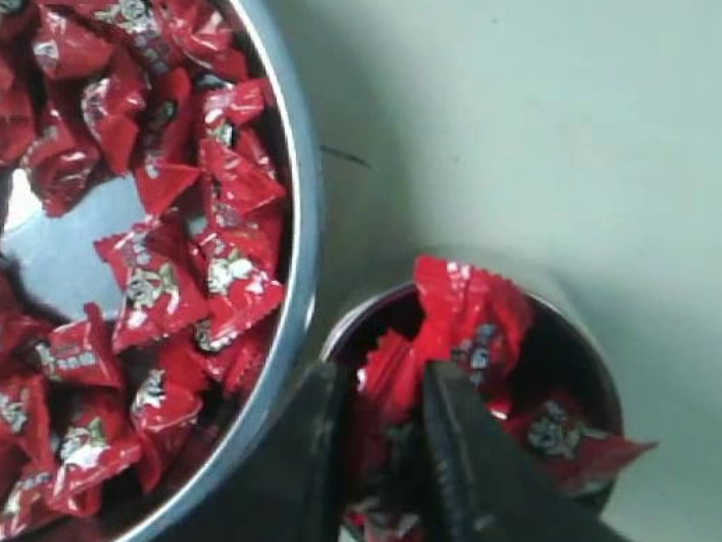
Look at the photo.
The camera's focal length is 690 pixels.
**Question:** In this picture, how far from the camera is the pinched candy at pixel 379,432, in metres?
**Answer:** 0.110 metres.

**Question:** Which is at less depth: point 500,203 or point 239,474?
**Answer:** Point 239,474.

**Question:** How far is the pinched candy at pixel 379,432 away from point 239,474, in metres?
**Answer:** 0.032 metres.

**Question:** Camera distance of point 414,243, in metres?
**Answer:** 0.223 metres.

**Question:** What distance separates point 718,451 from point 462,193, in metres?
**Answer:** 0.114 metres.

